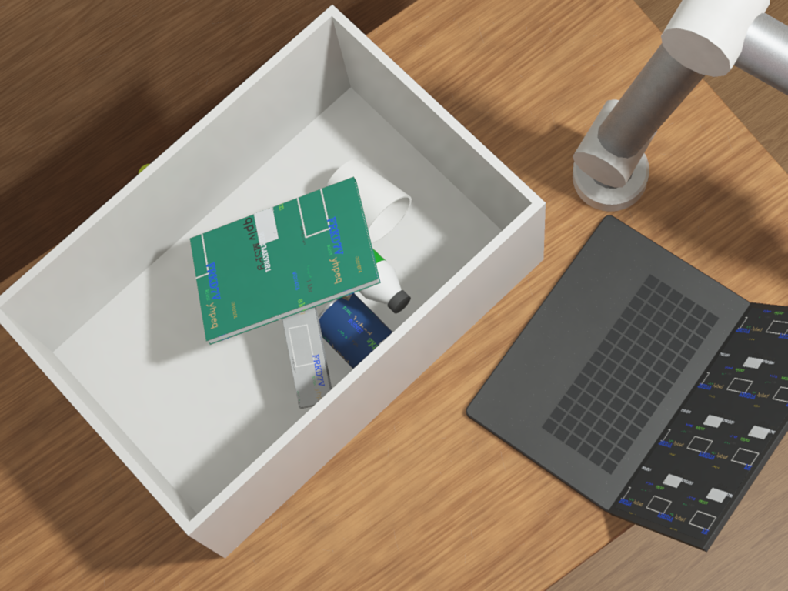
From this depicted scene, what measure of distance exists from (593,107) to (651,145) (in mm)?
101

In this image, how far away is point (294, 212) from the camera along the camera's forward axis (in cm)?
190.4

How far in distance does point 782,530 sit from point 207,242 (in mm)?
1291

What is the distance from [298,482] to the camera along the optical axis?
1914 millimetres

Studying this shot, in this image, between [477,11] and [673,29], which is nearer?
[673,29]

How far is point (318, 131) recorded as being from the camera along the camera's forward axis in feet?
6.860

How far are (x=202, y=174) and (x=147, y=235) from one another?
0.114 m

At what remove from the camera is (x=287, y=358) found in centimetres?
199.1

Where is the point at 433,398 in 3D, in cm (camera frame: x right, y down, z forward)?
(5.4, 14.1, 195.9)

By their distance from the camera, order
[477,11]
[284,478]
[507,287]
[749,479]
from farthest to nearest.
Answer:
[477,11], [507,287], [284,478], [749,479]

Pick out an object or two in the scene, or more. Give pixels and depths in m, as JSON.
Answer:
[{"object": "can", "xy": [352, 328], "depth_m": 1.919}, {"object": "cup", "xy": [375, 198], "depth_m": 1.958}]

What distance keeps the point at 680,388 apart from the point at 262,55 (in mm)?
1179

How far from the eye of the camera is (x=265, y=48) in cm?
271.3

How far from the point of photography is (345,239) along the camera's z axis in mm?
1857

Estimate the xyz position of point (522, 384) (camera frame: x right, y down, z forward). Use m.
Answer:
(0.174, 0.121, 1.942)

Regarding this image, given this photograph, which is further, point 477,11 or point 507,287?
point 477,11

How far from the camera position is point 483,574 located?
1882 mm

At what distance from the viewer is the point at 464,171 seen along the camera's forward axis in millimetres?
1946
